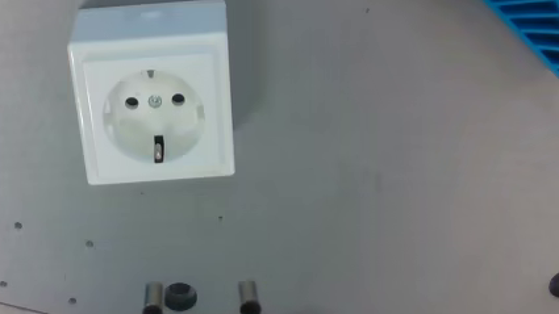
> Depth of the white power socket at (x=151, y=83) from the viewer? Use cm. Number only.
31.7
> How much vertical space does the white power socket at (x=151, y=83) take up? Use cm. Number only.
5.1
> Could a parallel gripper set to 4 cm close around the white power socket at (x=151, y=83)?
No
